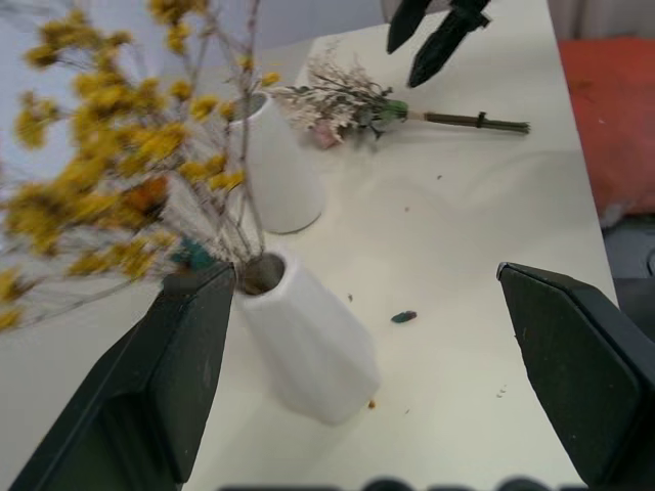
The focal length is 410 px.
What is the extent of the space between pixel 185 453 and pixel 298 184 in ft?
1.177

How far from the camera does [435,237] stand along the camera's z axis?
0.385 meters

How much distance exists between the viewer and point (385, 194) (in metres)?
0.442

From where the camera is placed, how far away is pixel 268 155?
0.381m

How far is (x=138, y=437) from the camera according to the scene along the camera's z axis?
0.062m

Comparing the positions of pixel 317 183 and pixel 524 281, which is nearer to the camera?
pixel 524 281

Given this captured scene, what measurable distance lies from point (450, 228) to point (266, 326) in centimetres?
23.2

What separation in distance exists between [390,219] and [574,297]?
1.137 ft

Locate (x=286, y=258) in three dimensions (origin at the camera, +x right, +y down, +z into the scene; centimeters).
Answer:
(-2.3, 0.6, 22.5)

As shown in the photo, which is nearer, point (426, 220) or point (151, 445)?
point (151, 445)

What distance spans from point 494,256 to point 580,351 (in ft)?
0.976

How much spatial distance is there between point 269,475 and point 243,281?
16.9 cm

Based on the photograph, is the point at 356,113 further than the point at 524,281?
Yes

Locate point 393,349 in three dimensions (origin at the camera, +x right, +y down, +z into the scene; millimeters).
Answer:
(54, 83, 329)

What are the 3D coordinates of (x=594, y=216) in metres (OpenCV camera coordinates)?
(0.232, -0.028, 0.347)

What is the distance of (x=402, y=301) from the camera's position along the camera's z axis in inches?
13.90

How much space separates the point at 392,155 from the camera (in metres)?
0.477

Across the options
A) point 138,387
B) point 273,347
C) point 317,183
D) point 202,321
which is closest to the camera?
point 138,387

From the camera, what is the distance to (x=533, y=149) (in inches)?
16.44

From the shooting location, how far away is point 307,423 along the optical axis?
1.021ft

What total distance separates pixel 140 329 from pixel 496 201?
1.252 feet

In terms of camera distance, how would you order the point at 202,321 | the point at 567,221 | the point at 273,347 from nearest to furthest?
the point at 202,321
the point at 273,347
the point at 567,221

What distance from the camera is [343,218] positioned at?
1.445 feet
